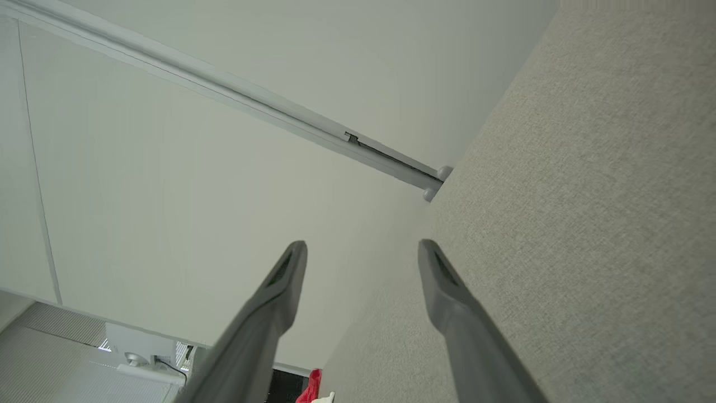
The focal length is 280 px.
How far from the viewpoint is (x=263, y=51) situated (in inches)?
24.15

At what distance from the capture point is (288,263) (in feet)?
0.312

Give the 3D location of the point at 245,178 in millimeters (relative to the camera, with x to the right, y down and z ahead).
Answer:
(-299, -57, 737)

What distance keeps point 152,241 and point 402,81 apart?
2.731ft

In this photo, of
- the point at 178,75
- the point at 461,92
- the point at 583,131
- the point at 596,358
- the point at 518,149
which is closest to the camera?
the point at 596,358

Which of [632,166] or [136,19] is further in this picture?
[136,19]

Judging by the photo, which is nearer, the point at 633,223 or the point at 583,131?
the point at 633,223

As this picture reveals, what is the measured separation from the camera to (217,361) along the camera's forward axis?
60 mm

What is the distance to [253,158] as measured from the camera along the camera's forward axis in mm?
713

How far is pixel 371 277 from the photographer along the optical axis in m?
0.912

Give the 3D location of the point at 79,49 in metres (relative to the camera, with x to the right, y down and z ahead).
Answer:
(-0.583, -0.317, 0.546)

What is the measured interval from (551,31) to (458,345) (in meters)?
0.375

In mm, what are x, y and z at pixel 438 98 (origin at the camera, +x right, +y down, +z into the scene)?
(192, -241, 648)

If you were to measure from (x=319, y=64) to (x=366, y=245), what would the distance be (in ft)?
1.695

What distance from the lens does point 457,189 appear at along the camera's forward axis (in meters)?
0.358

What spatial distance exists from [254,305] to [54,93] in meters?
0.861

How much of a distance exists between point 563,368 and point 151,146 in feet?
2.745

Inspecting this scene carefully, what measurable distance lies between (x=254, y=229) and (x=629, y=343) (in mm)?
814

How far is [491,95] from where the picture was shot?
64.0 cm

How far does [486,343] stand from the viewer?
64 mm

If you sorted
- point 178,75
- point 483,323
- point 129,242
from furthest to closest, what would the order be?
point 129,242, point 178,75, point 483,323

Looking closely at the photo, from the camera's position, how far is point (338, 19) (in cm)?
57.8

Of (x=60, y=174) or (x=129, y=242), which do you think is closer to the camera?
(x=60, y=174)
